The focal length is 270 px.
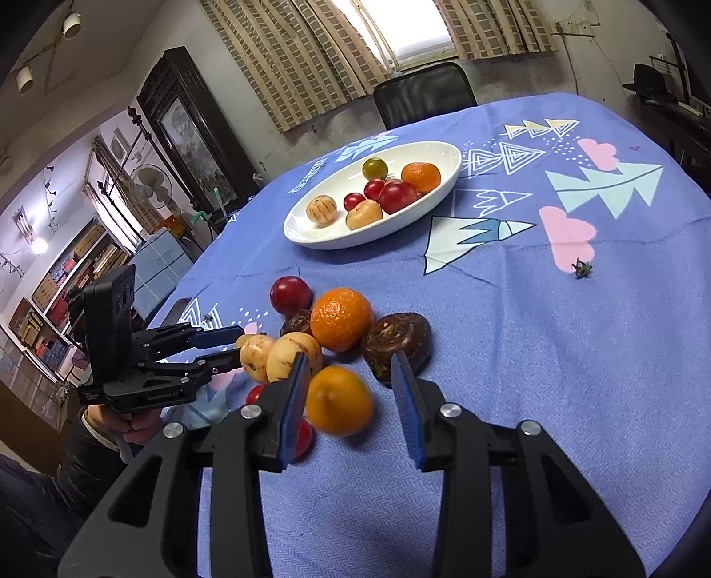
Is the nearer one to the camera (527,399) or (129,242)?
(527,399)

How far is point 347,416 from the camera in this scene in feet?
0.424

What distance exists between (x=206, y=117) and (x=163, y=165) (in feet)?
2.269

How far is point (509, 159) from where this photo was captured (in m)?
0.285

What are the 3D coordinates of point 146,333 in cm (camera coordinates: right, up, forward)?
(-21.9, -4.6, 22.8)

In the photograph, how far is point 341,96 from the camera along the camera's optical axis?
3.581 ft

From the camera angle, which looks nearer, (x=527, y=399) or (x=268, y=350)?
(x=527, y=399)

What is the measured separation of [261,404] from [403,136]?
59.2 cm

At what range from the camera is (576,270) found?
147 millimetres

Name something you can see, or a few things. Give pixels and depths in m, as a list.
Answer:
- citrus [339, 399]: 0.130 m

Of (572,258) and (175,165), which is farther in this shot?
(175,165)

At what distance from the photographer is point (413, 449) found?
7.1cm

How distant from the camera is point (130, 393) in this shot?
0.141 meters

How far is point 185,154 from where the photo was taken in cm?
151.1

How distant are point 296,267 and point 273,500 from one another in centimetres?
25.7

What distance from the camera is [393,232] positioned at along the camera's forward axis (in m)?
0.265

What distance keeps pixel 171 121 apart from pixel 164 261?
1.140 metres

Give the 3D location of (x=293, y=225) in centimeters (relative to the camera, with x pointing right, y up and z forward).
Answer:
(-8.2, 9.2, 37.2)
